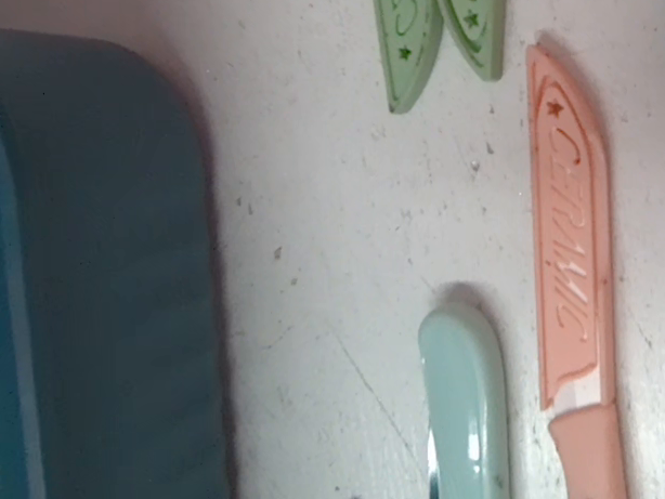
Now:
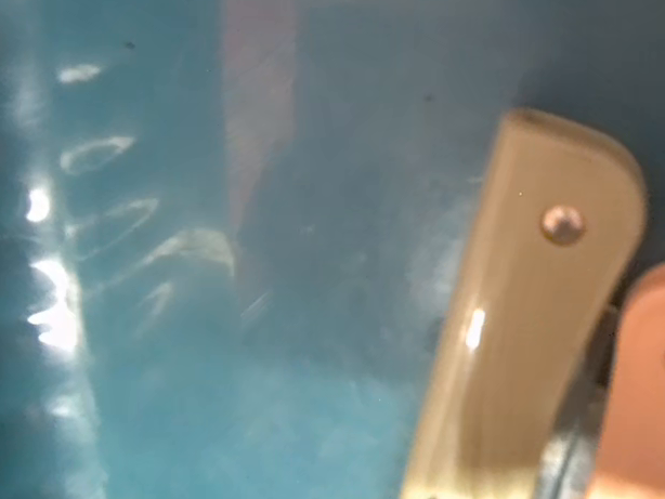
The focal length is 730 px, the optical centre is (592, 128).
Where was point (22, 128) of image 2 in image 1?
out of view
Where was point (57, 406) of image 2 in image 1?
out of view
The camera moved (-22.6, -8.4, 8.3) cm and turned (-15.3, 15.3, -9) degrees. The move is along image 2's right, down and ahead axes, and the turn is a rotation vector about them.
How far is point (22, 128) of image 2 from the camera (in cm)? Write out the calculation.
In image 1: out of view, so can't triangulate
Depth ≈ 11.3 cm
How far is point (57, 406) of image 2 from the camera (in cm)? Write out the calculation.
In image 1: out of view, so can't triangulate
Depth ≈ 12.8 cm
